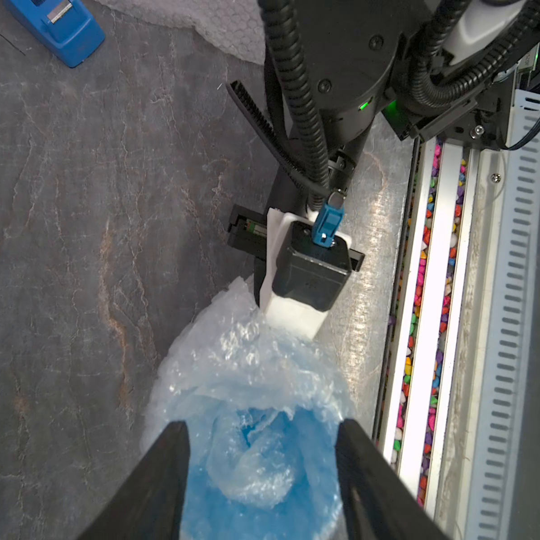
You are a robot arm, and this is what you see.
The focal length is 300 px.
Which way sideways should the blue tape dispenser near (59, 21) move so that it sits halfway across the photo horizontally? right
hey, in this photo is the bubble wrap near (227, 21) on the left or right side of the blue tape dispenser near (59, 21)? right
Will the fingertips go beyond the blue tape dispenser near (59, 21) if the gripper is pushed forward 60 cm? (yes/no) yes
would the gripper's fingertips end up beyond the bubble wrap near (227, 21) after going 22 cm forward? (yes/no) no
